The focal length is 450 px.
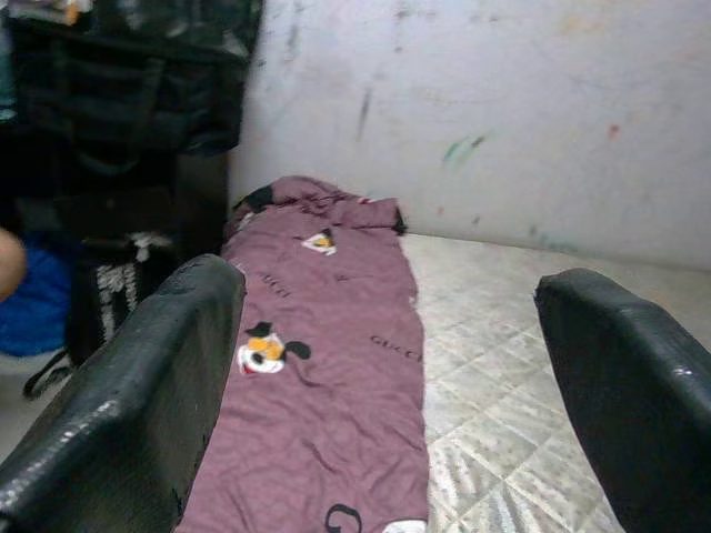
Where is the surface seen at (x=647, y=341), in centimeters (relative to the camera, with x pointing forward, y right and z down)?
(6.9, 4.4, 1.2)

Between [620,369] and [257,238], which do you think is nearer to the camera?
[620,369]

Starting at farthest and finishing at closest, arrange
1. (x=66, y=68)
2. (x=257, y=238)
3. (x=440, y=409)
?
1. (x=257, y=238)
2. (x=66, y=68)
3. (x=440, y=409)

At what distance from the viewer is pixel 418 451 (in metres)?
0.583

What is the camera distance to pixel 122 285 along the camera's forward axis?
3.840 ft

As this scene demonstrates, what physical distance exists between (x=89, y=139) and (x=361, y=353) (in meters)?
0.747

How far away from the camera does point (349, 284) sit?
100.0 cm

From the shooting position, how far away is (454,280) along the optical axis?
1.167 metres

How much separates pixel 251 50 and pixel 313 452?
1112 millimetres

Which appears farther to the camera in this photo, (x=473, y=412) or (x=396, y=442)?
(x=473, y=412)

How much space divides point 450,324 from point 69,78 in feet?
3.102

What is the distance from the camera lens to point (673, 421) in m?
0.061

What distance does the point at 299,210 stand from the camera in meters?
1.322

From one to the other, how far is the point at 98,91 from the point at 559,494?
1096mm

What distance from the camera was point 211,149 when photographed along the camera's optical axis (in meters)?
1.047

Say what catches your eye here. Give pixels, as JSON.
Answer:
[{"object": "wall", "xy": [500, 100]}]

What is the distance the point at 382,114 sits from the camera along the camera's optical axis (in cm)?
134.5

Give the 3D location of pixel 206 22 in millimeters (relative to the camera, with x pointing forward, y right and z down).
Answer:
(1241, -414, -657)
